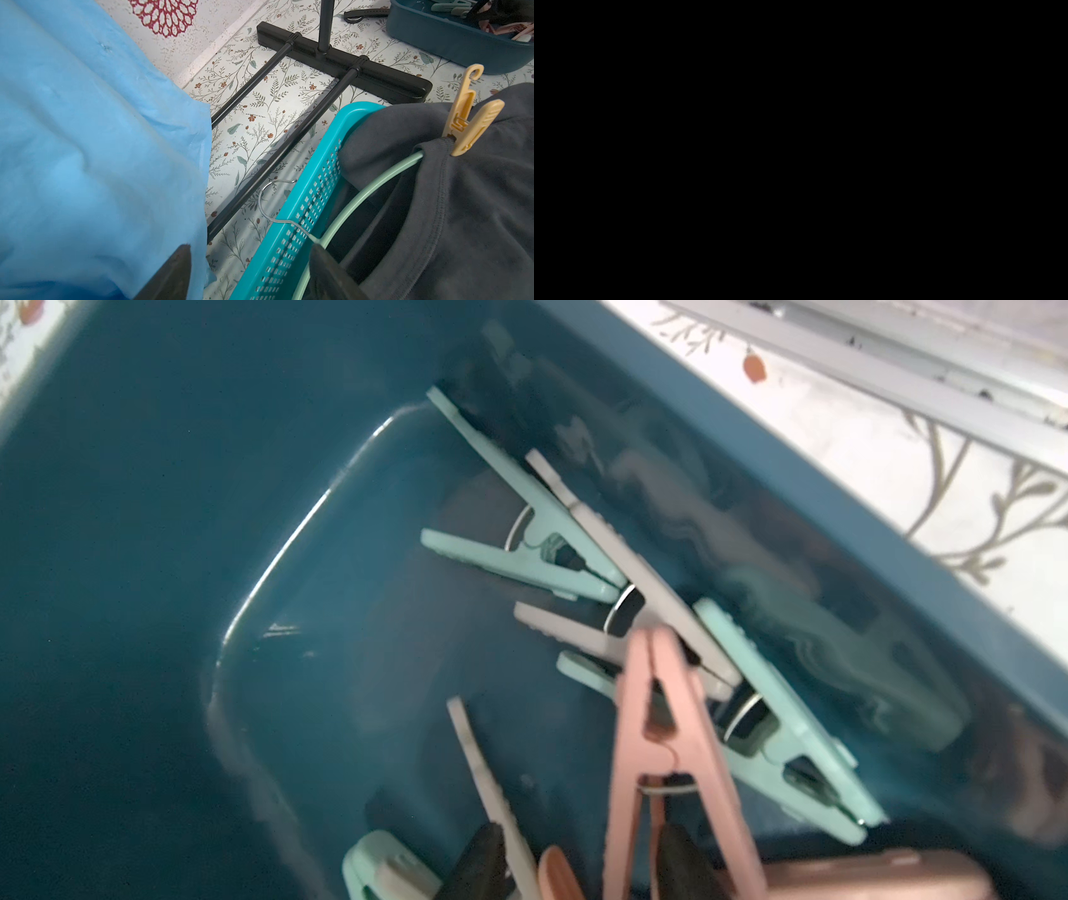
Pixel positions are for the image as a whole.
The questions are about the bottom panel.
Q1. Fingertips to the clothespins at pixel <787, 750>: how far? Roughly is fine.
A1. About 0.05 m.

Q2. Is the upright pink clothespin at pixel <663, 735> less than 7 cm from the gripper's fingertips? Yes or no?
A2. Yes.

